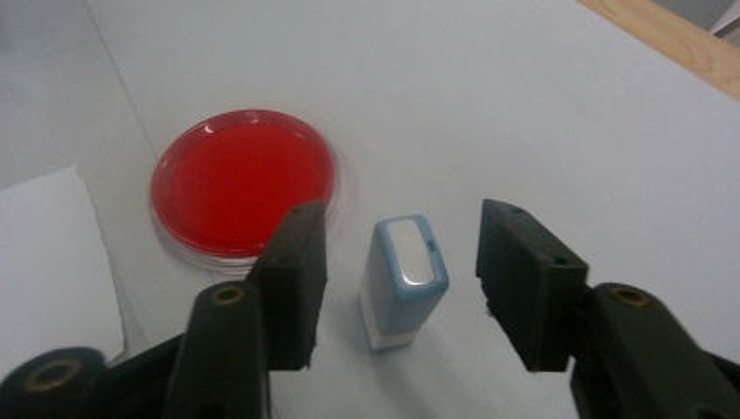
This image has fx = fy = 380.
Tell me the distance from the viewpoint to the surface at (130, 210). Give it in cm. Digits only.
16.6
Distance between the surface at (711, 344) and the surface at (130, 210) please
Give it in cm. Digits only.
24.5
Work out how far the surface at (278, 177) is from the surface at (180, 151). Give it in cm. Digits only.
4.6
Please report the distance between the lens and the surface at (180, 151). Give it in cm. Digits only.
16.7
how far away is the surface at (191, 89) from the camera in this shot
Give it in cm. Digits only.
20.8
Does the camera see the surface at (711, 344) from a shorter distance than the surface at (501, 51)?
Yes
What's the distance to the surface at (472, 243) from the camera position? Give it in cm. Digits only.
16.5
